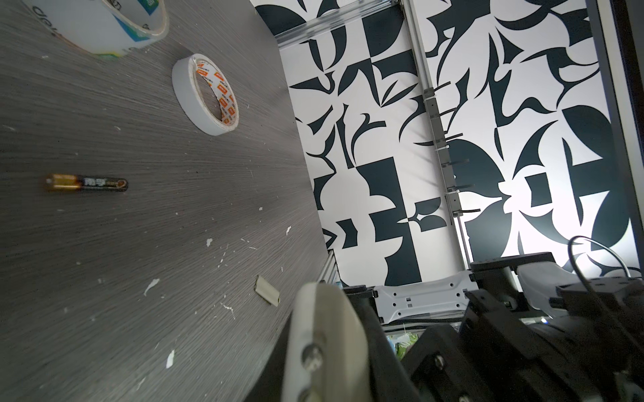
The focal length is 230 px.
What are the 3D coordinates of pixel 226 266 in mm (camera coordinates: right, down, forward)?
(-129, 87, 281)

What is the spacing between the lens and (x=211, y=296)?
24.6cm

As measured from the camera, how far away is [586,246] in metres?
0.699

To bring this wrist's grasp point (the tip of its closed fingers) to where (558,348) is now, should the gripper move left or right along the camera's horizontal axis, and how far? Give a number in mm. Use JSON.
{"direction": "right", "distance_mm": 118}

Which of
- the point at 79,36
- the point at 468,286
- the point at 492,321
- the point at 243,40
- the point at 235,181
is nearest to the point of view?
the point at 492,321

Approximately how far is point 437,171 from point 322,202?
0.412 meters

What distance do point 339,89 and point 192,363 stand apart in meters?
0.781

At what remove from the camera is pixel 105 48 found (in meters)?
0.180

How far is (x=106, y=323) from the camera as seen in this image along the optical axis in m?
0.154

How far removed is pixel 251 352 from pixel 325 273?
404 mm

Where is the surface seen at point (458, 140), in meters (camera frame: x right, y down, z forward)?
(0.424, -0.160, 0.742)

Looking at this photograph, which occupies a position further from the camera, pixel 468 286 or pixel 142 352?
pixel 468 286

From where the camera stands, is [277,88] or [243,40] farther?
[277,88]

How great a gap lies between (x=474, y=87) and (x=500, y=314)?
0.796 metres

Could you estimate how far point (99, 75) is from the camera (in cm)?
18.6

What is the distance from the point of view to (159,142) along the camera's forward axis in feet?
0.744

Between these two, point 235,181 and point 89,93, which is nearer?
point 89,93

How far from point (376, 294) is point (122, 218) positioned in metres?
0.429

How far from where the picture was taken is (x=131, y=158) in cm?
19.6

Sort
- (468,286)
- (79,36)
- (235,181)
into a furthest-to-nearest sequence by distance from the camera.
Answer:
1. (468,286)
2. (235,181)
3. (79,36)

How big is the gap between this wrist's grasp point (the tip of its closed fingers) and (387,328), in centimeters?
80.3

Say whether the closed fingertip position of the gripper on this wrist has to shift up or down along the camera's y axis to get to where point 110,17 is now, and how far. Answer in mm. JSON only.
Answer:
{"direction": "up", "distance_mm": 167}

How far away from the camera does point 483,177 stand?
736mm

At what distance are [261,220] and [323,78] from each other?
60.0 centimetres

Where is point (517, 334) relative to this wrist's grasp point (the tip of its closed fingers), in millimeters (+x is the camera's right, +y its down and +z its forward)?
(102, 21, 27)

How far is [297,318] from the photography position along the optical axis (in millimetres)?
60

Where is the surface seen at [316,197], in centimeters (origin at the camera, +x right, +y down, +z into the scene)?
(-4.9, 1.8, 83.6)
